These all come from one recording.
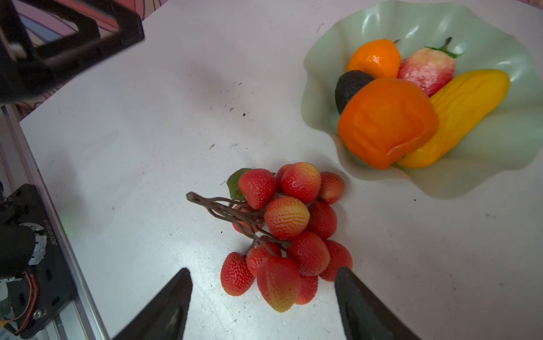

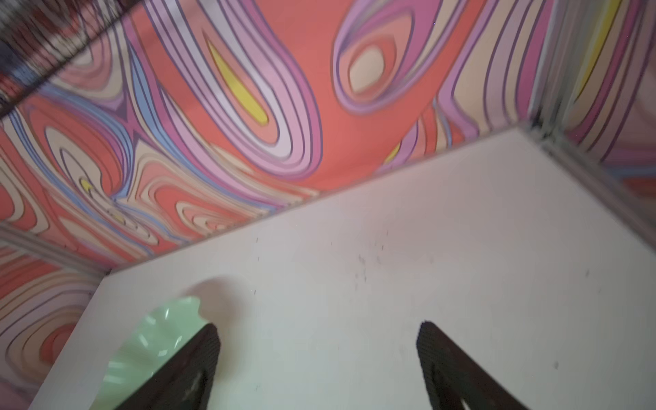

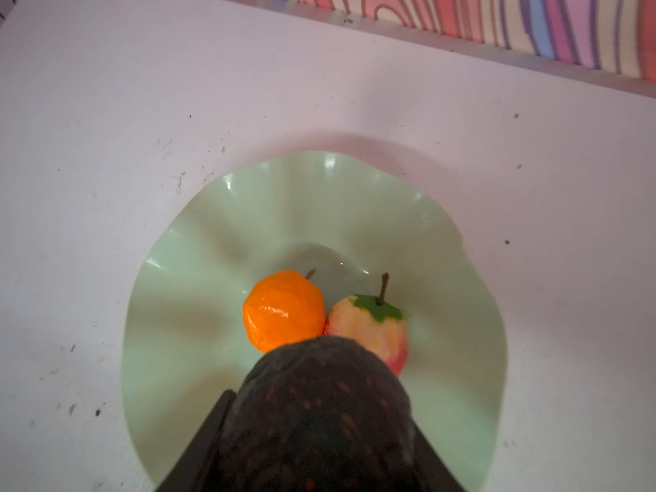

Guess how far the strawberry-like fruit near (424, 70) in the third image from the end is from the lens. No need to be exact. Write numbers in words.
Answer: Nine inches
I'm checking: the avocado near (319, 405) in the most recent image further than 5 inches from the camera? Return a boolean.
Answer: False
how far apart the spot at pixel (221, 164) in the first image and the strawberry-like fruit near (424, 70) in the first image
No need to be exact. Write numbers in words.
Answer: Eleven inches
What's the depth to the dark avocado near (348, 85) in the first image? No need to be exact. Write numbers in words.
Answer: Nine inches
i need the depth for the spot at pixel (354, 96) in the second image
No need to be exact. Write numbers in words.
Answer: Sixteen inches
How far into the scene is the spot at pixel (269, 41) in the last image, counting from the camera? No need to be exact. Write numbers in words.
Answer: Eleven inches
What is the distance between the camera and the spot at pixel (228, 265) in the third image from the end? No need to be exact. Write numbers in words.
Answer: Eight inches
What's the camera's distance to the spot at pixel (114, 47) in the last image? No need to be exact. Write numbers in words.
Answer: Twelve inches
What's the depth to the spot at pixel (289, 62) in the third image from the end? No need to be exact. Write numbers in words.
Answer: Twelve inches
